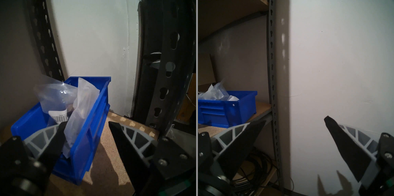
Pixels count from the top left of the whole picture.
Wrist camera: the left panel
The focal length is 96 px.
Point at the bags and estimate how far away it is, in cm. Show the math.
Position in the image: (81, 104)
Endpoints: (69, 156), (89, 82)
Span in pixels = √((89 − 69)² + (156 − 82)²) = 77 px
True span ≈ 9.4 cm
Distance = focal length × true span ÷ span in pixels = 96 × 9.4 ÷ 77 = 11.7 cm
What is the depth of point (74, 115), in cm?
11.0
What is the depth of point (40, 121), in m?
0.159
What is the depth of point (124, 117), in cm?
20.5
